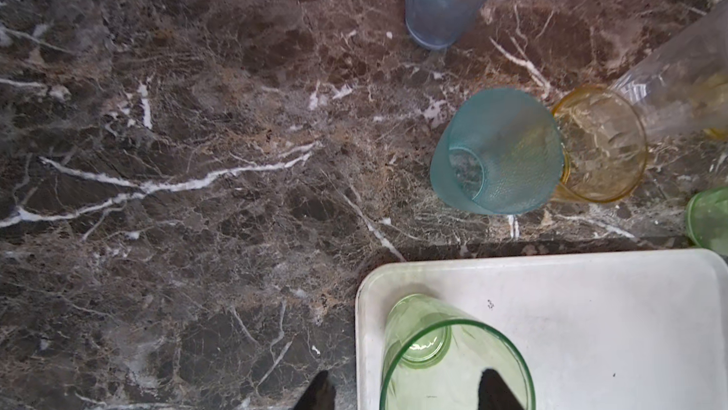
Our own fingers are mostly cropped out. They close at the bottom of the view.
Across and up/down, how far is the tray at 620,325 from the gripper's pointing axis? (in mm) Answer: right 220 mm / down 172 mm
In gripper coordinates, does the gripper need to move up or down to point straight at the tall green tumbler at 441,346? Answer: down
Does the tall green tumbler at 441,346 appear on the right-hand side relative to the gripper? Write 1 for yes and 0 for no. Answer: 1
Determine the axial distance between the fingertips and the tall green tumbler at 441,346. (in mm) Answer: 160 mm
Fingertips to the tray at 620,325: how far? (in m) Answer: 0.33 m
